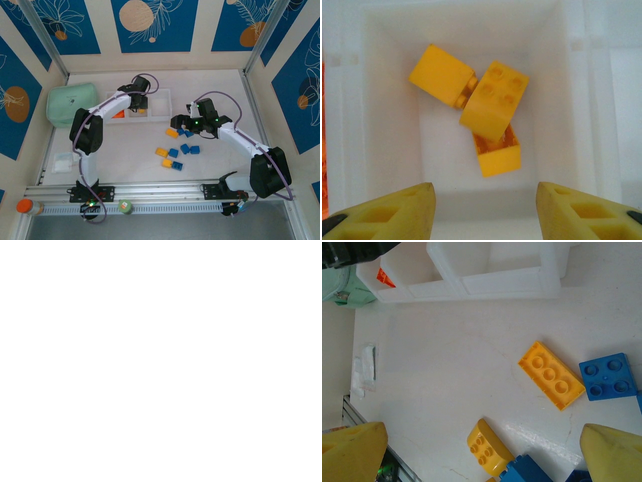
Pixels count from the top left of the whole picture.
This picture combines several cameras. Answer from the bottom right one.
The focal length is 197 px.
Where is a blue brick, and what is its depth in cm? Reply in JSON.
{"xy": [607, 377], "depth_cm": 14.6}
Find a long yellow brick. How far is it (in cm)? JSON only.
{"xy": [550, 375], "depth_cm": 18.6}
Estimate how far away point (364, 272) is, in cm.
35.3
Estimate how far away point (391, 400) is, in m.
0.434
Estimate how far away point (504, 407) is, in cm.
23.2
